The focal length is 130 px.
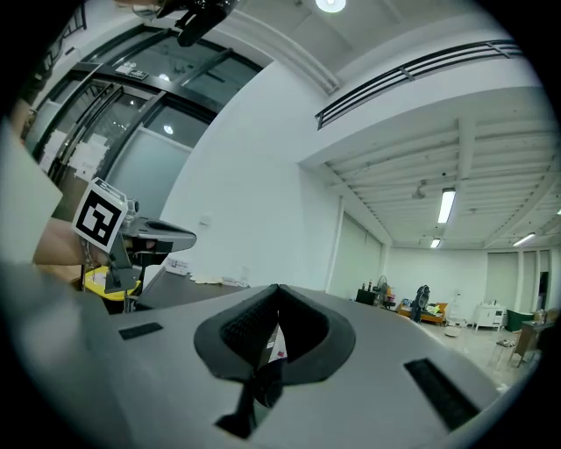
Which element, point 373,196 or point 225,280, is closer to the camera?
point 225,280

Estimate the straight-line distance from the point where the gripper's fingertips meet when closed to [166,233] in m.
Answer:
0.177

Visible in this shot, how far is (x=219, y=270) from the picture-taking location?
115.1 centimetres

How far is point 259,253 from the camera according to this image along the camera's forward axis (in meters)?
1.387

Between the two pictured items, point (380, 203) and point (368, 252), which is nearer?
point (380, 203)

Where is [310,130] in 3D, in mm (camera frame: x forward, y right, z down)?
(1991, 530, -1592)

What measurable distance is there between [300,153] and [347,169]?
32.89 inches

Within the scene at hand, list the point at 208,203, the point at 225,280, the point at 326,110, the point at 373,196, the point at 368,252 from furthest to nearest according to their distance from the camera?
the point at 368,252
the point at 373,196
the point at 326,110
the point at 208,203
the point at 225,280

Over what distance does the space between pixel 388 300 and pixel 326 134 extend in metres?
5.776

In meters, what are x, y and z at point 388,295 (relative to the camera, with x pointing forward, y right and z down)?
(3.742, 4.088, 2.794)

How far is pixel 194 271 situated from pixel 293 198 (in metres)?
1.372

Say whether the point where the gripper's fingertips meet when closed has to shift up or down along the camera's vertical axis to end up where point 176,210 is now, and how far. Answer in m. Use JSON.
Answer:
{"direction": "up", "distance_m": 0.147}

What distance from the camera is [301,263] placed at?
1737mm

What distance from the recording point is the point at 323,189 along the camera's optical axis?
2062 millimetres

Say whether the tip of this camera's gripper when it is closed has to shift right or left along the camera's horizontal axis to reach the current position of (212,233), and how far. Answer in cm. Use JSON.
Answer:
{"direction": "left", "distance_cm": 61.6}

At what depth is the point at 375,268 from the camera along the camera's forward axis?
12.994 feet

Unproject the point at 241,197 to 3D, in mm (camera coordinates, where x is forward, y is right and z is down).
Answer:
(1298, -393, -246)

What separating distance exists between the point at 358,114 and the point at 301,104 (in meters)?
1.399

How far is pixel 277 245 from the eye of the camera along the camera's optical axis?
152.0cm

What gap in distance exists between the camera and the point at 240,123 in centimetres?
128.7

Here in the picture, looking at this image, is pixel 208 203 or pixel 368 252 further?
pixel 368 252

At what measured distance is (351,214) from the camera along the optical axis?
2.877m

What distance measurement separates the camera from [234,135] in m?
1.252

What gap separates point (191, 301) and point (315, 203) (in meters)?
1.845

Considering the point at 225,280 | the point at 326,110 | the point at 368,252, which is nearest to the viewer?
the point at 225,280

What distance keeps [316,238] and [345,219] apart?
132.4 centimetres

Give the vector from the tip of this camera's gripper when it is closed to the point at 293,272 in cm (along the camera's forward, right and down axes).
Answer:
(153.6, 17.6, 60.2)
